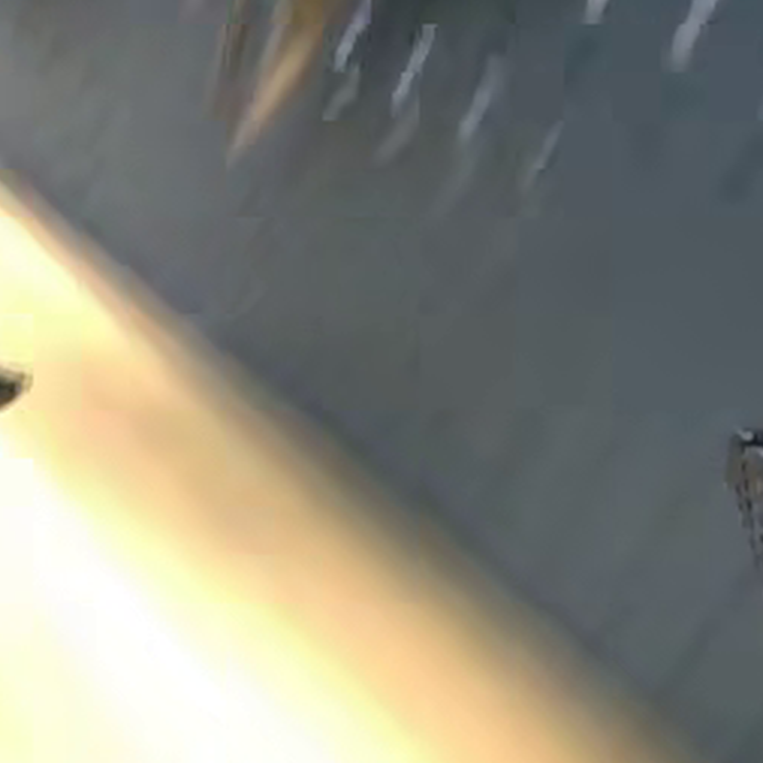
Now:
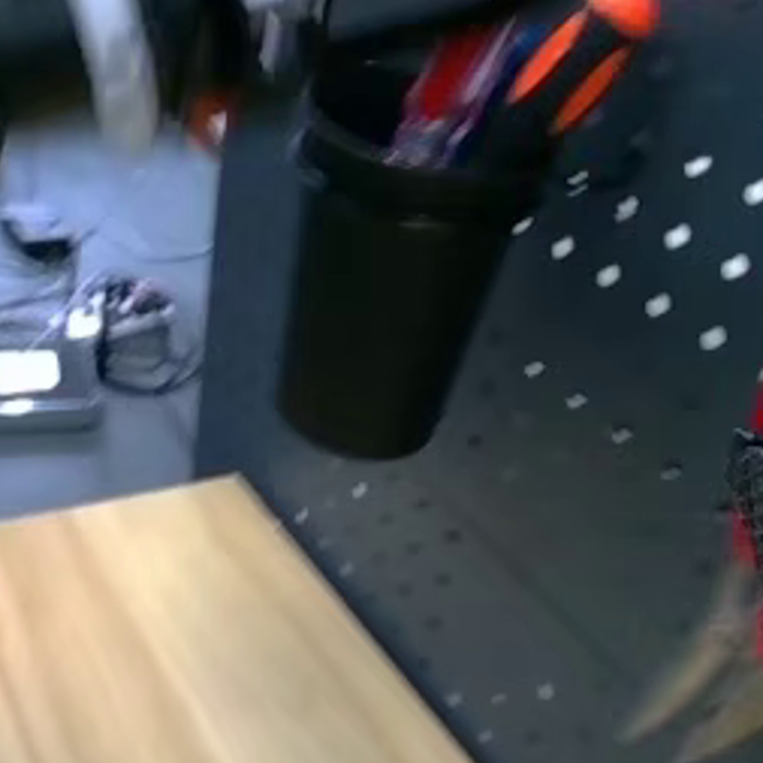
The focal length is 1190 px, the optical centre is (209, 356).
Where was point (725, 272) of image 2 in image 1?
out of view
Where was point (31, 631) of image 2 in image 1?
out of view
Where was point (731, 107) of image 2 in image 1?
out of view
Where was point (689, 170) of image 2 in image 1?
out of view
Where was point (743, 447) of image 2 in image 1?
on the gripper
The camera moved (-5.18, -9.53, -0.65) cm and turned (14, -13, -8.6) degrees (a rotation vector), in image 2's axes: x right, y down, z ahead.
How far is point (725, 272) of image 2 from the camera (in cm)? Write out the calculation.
In image 1: out of view, so can't triangulate
Estimated depth: about 34.6 cm
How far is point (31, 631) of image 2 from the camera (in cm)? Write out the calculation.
In image 1: out of view, so can't triangulate
Estimated depth: about 57.2 cm
